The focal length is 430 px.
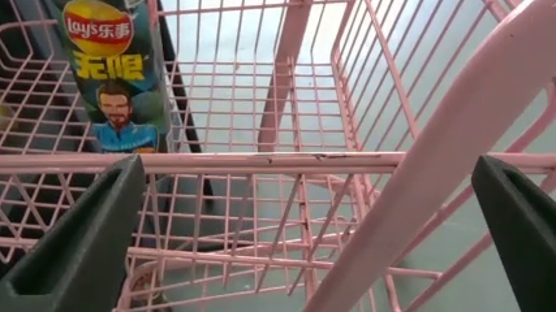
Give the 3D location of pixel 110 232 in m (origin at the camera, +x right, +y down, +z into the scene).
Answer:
(-0.038, 0.018, 0.097)

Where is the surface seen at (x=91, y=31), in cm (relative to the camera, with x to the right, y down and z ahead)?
(-10.7, -7.1, 24.8)

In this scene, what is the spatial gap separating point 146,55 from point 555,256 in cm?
24.6

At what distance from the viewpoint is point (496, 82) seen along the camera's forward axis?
132mm

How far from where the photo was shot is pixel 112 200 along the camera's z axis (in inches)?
3.96

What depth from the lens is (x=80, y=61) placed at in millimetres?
266

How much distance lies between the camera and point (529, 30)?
12.2 cm

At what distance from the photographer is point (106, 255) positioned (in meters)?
0.094

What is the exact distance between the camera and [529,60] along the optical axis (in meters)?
0.126

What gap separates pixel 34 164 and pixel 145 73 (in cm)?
9.4

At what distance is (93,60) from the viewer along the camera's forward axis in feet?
0.864

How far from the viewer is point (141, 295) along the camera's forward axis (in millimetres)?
733

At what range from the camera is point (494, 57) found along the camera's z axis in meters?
0.128

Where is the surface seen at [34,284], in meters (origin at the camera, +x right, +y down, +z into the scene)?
(-0.047, 0.025, 0.080)
